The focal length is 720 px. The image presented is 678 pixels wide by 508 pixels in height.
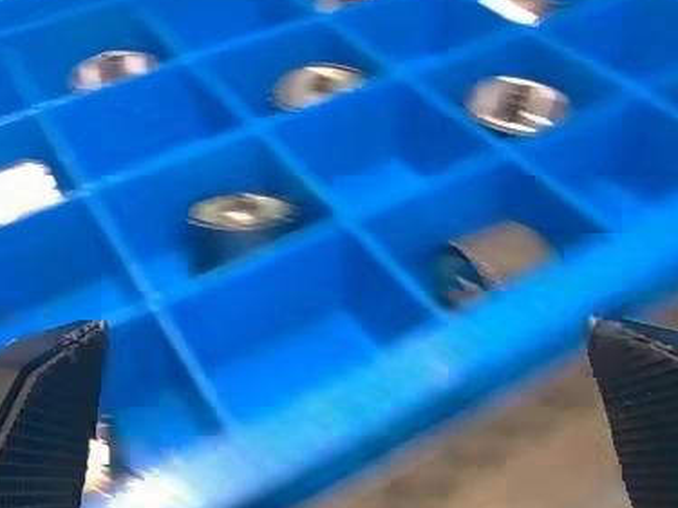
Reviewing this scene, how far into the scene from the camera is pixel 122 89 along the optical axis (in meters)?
0.241

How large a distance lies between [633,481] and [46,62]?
24.9 centimetres

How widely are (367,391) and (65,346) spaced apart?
6.5cm

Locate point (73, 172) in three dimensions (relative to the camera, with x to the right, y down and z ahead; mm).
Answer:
(-82, -25, 213)

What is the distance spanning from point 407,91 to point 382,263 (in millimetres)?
82

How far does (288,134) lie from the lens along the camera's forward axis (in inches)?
9.17

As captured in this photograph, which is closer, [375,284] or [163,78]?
[375,284]

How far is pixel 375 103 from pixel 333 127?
0.055 ft

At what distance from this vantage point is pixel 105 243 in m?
0.209

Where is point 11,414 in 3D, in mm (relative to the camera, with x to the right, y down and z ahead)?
(-33, 16, 69)

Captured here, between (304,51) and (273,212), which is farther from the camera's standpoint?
(304,51)

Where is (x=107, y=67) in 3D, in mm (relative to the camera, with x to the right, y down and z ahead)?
(-88, -71, 262)

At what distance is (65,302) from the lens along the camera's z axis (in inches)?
8.43

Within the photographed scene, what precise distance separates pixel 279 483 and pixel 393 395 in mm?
28

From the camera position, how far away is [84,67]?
262mm

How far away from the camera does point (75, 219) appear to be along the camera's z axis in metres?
0.201

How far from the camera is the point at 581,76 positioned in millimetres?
250

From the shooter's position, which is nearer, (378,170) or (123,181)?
(123,181)

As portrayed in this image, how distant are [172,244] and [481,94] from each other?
0.120 meters

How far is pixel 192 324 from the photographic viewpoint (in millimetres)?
184

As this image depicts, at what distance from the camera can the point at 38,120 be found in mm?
226
